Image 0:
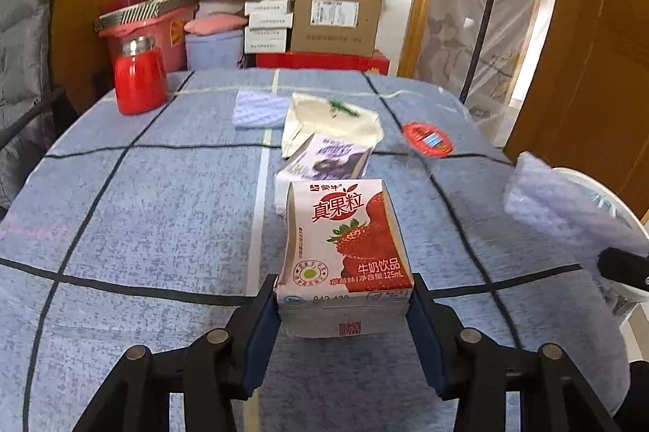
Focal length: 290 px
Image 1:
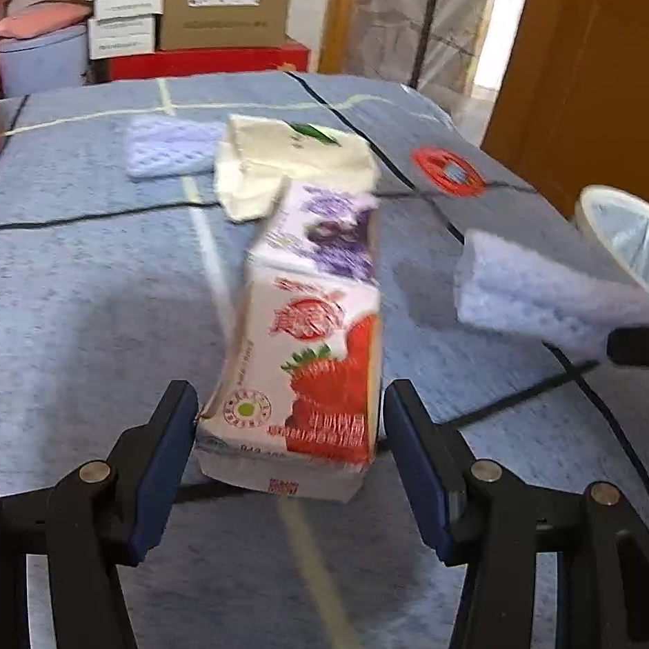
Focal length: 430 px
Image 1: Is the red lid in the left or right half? right
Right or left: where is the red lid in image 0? right
